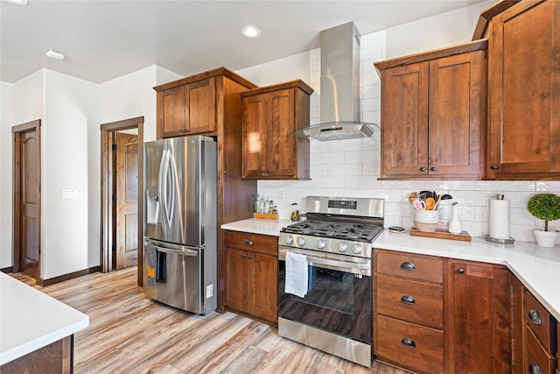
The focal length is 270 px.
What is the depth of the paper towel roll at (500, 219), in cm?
195.1
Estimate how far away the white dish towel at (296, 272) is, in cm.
217.2
